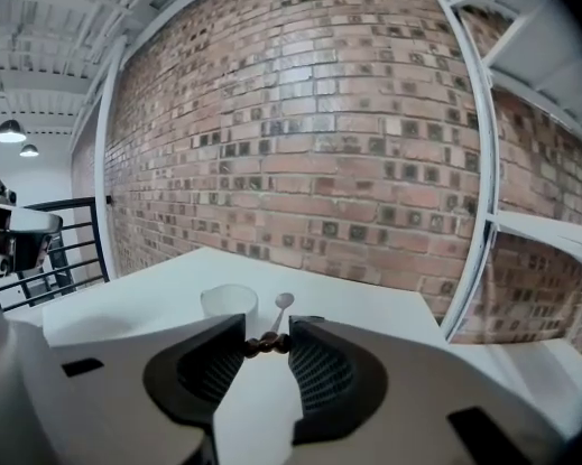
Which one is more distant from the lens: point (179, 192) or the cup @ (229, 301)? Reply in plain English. Point (179, 192) is further away.
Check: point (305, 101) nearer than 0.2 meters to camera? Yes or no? No
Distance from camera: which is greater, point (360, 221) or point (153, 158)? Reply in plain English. Point (153, 158) is the farther one.
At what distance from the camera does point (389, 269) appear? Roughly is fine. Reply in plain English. Depth: 0.48 meters.
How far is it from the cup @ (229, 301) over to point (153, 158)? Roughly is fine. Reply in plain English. Around 1.00 meters.
